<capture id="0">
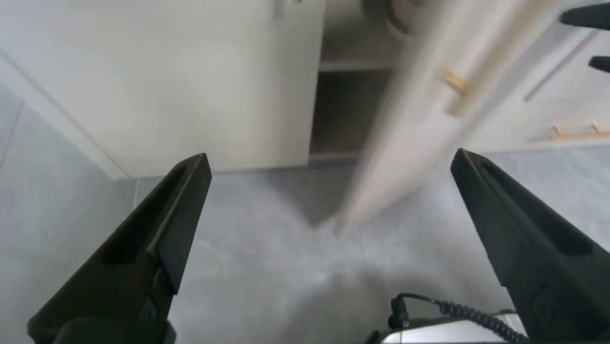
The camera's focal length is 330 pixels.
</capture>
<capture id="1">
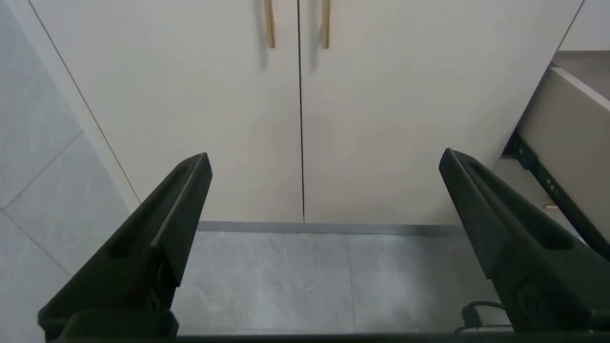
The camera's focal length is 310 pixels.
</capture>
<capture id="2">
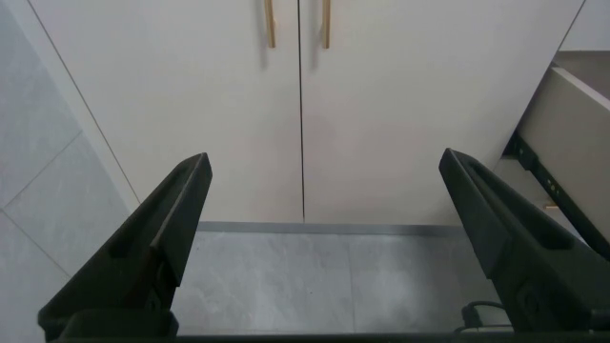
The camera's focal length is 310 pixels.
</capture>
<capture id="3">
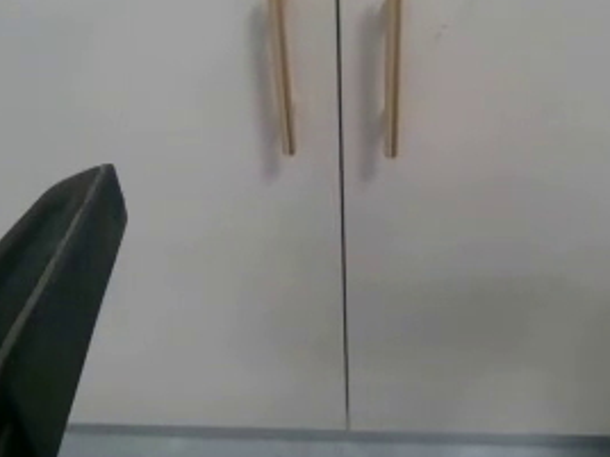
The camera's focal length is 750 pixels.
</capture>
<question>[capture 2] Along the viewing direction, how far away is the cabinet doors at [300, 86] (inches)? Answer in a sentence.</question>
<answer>Looking through the camera, the cabinet doors at [300, 86] are about 19.1 inches away.</answer>
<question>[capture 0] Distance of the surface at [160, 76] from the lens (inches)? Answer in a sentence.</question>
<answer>The image puts the surface at [160, 76] at a depth of 19.3 inches.</answer>
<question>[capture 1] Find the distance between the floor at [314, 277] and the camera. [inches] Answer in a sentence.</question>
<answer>Seen from the camera, the floor at [314, 277] lies at a depth of 28.4 inches.</answer>
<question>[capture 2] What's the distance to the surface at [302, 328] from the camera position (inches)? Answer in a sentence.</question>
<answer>The image puts the surface at [302, 328] at a depth of 25.7 inches.</answer>
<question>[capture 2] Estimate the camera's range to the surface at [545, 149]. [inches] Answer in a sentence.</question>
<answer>The surface at [545, 149] lies at roughly 20.5 inches from the camera.</answer>
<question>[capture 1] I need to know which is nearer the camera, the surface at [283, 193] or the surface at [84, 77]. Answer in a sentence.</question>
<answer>Of the surface at [283, 193] and the surface at [84, 77], the shallower in depth is the surface at [84, 77].</answer>
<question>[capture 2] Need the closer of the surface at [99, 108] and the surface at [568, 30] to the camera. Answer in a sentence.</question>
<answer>Of the surface at [99, 108] and the surface at [568, 30], nearest the camera position is the surface at [568, 30].</answer>
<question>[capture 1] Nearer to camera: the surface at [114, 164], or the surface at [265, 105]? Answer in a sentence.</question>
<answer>Measured from the camera, the closer of the surface at [114, 164] and the surface at [265, 105] is the surface at [265, 105].</answer>
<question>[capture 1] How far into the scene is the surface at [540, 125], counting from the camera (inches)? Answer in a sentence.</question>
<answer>Looking through the camera, the surface at [540, 125] is about 20.9 inches away.</answer>
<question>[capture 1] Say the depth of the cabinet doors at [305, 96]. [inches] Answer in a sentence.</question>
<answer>Along the camera's viewing axis, the cabinet doors at [305, 96] are 19.6 inches out.</answer>
